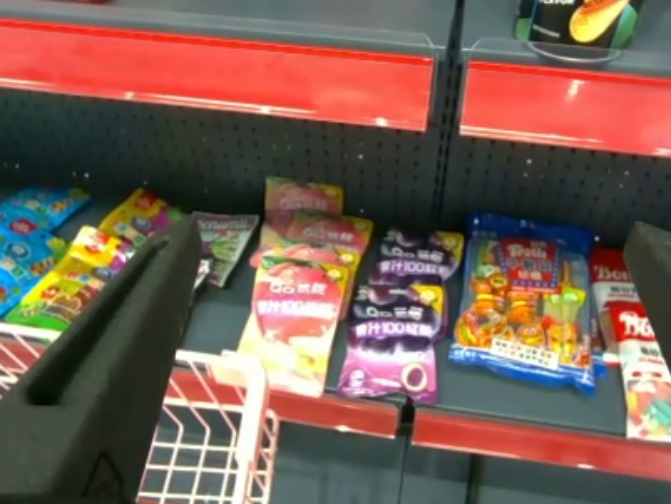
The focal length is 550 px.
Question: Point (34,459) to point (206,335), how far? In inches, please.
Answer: 23.8 in

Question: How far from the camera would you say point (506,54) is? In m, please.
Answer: 0.282 m

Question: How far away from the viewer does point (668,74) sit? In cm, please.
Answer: 26.3 cm

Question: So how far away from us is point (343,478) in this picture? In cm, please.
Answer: 89.7 cm

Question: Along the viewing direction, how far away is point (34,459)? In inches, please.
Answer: 3.0 in

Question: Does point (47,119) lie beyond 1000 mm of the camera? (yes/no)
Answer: no

